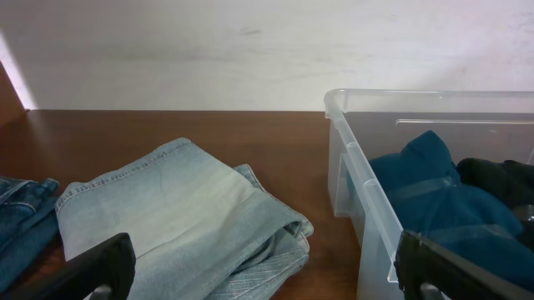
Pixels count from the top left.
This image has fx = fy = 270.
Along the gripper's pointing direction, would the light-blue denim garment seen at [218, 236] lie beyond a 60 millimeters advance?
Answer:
yes
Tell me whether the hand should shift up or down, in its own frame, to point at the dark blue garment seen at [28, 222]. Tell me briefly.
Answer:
Move the gripper down.
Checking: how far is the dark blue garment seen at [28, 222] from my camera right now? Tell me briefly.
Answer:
That's 279 millimeters.
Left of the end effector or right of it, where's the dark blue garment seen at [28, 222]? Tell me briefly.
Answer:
My answer: left.
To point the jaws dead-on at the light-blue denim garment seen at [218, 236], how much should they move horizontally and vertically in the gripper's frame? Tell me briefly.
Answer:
Move 48 millimeters to the left and 119 millimeters down.
